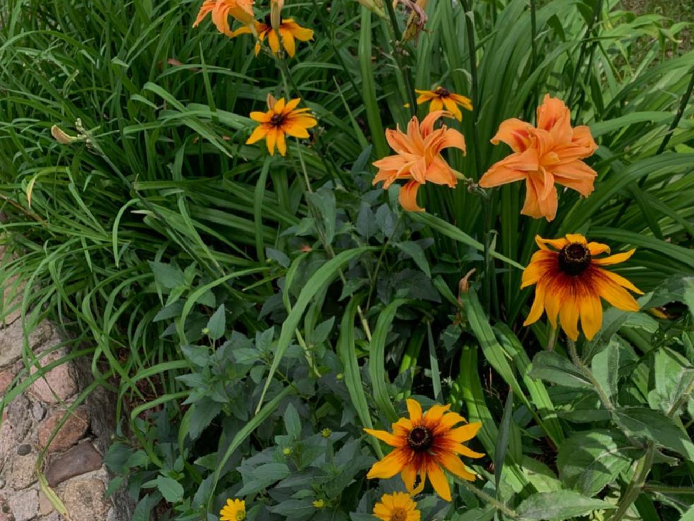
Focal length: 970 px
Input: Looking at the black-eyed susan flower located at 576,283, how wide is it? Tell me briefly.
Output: Just about 90 millimetres.
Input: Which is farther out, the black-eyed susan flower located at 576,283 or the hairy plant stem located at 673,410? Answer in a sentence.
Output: My answer is the hairy plant stem.
